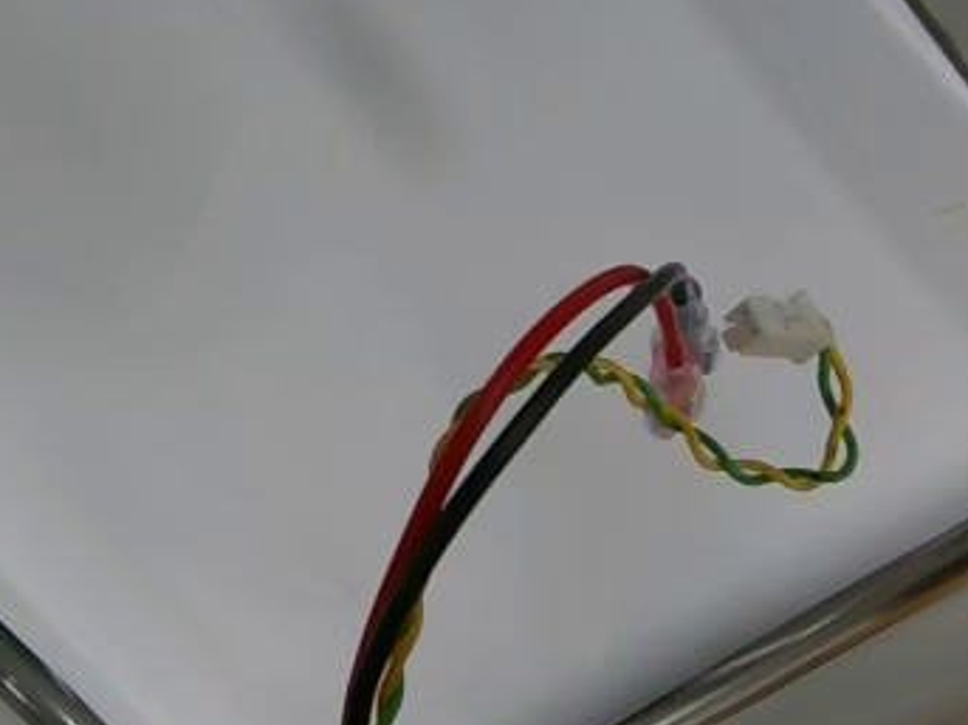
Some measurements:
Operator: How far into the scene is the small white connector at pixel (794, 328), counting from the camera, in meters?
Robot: Close to 0.196 meters.
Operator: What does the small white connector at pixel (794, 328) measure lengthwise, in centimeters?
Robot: 1.8 centimeters, roughly.
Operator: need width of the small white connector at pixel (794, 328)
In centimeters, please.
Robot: About 1.0 centimeters across.
